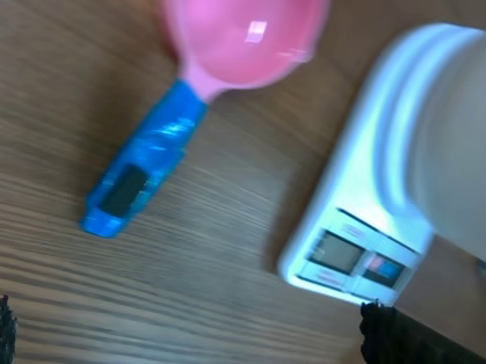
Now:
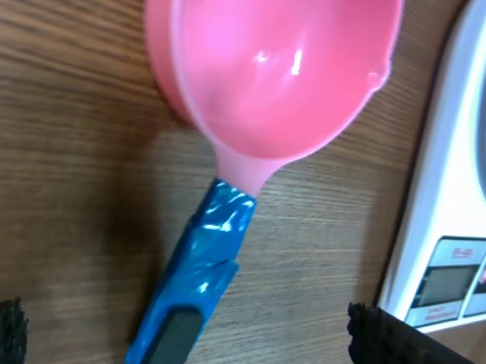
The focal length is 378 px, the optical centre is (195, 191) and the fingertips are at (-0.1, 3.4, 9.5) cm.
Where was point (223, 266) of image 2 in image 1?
[173, 150]
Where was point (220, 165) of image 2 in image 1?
[188, 70]
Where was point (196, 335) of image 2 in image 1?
[139, 199]
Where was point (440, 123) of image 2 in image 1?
[354, 126]
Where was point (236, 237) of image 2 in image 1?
[187, 129]
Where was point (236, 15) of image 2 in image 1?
out of view
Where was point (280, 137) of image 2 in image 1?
[232, 70]
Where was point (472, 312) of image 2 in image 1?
[358, 293]
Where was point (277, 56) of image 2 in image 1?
[243, 28]
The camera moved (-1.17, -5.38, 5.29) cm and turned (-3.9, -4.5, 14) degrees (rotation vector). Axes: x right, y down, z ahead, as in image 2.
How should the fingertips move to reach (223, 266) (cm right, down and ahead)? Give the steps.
Match in image 1: (173, 150)
Lens distortion: small
Corrected for the turn = (173, 150) rotated by (3.9, 4.5, -14) degrees = (190, 127)
Shift in y = 127 - 266 = -139 px
Pixels from centre = 127 - 191 = -64 px
Depth = (focal length × move down - pixels from centre × move ahead) / shift = (378 × (-5.38) - (-64) × 5.29) / (-139) = (-2033.64 - (-338.56)) / (-139) = -1695.08 / (-139) = 12.2 cm
Right of the camera = (x - centre x) × depth / focal length = (223 - 195) × 12.2 / 378 = 0.9 cm
Down from the camera = (y - centre y) × depth / focal length = (266 - 191) × 12.2 / 378 = 2.4 cm
Offset = (right, down, depth) - fingertips = (0.9, 2.4, 12.2) - (-0.1, 3.4, 9.5) = (1.0, -1.0, 2.7) cm
Between the fingers? no
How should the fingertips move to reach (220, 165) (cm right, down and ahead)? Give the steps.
Match in image 1: (188, 70)
Lens distortion: small
Corrected for the turn = (188, 70) rotated by (3.9, 4.5, -14) degrees = (185, 43)
Shift in y = 43 - 165 = -122 px
Pixels from centre = 43 - 191 = -148 px
Depth = (focal length × move down - pixels from centre × move ahead) / shift = (378 × (-5.38) - (-148) × 5.29) / (-122) = (-2033.64 - (-782.92)) / (-122) = -1250.72 / (-122) = 10.3 cm
Right of the camera = (x - centre x) × depth / focal length = (220 - 195) × 10.3 / 378 = 0.7 cm
Down from the camera = (y - centre y) × depth / focal length = (165 - 191) × 10.3 / 378 = -0.7 cm
Offset = (right, down, depth) - fingertips = (0.7, -0.7, 10.3) - (-0.1, 3.4, 9.5) = (0.8, -4.1, 0.8) cm
Between the fingers? no
